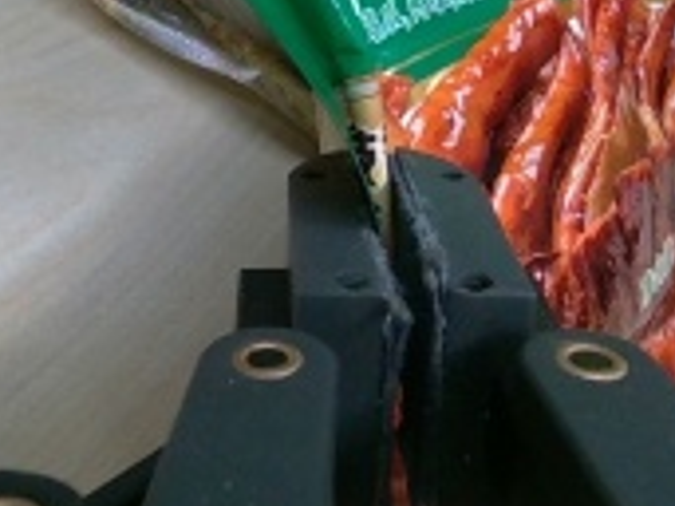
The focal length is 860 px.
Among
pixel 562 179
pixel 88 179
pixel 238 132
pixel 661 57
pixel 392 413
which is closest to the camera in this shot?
pixel 392 413

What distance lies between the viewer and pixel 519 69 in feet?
0.403

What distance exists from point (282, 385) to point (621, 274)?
2.68 inches

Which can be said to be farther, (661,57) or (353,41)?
(661,57)

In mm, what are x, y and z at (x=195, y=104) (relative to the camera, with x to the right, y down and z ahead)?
(-31, -32, 183)

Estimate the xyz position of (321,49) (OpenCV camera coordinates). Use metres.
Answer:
(-0.002, -0.023, 0.097)

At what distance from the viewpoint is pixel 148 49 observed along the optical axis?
18.6 cm

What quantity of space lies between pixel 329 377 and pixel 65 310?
0.090 metres

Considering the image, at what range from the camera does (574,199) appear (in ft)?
0.389

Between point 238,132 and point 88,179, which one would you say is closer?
point 88,179

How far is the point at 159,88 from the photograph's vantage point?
0.181 m

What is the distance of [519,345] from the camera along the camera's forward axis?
0.262ft

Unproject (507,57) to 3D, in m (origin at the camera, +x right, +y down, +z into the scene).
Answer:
(0.024, -0.028, 0.122)

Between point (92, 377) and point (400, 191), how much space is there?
73mm

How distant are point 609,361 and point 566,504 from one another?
0.015m

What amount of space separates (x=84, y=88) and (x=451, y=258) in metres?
0.115

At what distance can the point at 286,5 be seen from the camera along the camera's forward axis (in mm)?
94

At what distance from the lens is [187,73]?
0.187 metres

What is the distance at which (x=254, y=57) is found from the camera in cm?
18.5

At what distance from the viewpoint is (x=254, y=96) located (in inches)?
7.51

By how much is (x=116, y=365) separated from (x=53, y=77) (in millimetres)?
64

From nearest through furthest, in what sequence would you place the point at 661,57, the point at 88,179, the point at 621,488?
the point at 621,488 → the point at 661,57 → the point at 88,179

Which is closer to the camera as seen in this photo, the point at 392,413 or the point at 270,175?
the point at 392,413
